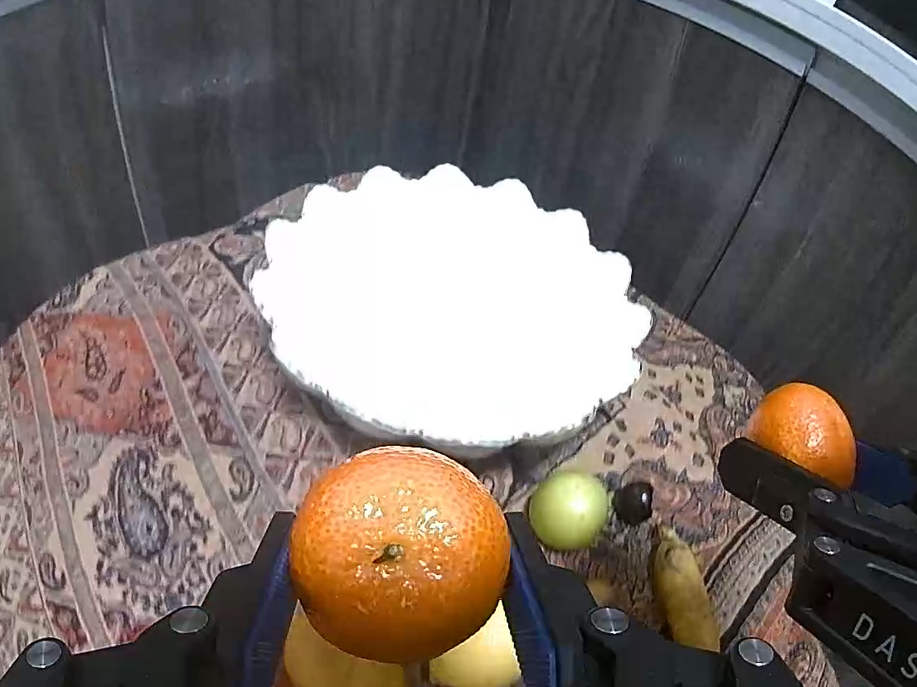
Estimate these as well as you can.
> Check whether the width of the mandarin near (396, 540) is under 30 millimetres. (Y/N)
N
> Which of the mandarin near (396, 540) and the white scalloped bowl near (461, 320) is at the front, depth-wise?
The mandarin is nearer the lens.
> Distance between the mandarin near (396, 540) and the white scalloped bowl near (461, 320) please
About 33.2 centimetres.
